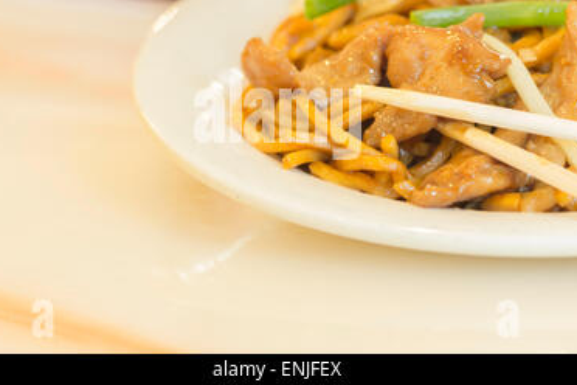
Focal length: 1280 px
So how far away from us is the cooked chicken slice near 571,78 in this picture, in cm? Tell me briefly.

The estimated depth of the cooked chicken slice near 571,78 from the camera is 36.9cm.

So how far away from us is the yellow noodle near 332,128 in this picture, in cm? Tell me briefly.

The estimated depth of the yellow noodle near 332,128 from the camera is 37.8cm.

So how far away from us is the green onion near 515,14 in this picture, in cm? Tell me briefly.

The estimated depth of the green onion near 515,14 from the camera is 39.5cm.

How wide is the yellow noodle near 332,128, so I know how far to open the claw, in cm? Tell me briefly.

The yellow noodle near 332,128 is roughly 0.4cm across.

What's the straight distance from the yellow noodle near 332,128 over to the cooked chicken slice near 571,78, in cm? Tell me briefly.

Going straight from the yellow noodle near 332,128 to the cooked chicken slice near 571,78 covers 7.1cm.

